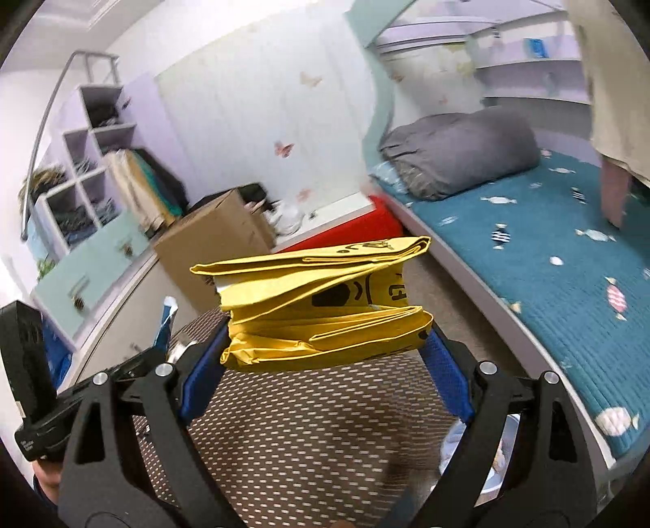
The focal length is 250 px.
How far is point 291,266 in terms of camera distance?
0.10 meters

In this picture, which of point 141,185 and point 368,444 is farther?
point 141,185

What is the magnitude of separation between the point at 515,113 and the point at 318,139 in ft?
4.24

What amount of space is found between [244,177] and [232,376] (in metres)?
1.52

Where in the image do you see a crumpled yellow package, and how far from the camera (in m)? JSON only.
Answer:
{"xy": [325, 301], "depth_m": 0.101}

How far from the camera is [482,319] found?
945 mm

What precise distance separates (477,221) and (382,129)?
3.278 feet

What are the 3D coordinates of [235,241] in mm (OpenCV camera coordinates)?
(-410, -42, 1075)

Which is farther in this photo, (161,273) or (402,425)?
(161,273)

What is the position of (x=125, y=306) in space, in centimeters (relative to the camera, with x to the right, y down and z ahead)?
(-81.6, 23.0, 75.7)

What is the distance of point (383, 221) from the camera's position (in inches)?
58.17

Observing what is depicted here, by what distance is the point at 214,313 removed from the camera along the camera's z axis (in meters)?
0.52

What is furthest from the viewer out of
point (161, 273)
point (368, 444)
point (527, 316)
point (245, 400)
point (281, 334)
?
point (161, 273)

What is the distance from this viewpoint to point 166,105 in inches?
50.10

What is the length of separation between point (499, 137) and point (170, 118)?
6.704 feet

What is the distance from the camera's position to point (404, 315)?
94 millimetres

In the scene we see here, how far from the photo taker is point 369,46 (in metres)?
1.20

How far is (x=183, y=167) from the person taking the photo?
144.9 cm
